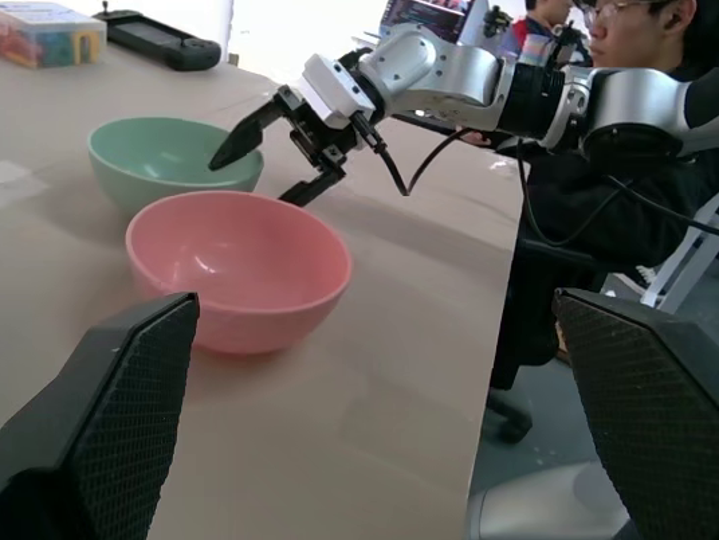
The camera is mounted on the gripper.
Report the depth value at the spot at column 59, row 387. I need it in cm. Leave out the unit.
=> 6.5
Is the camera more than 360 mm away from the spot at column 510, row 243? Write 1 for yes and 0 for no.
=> 1
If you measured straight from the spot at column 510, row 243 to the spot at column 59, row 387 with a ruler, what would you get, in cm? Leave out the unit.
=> 50.0
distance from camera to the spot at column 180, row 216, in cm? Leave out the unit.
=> 33.7
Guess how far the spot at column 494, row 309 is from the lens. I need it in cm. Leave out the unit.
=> 41.6
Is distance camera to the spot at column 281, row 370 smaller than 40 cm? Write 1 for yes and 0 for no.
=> 1
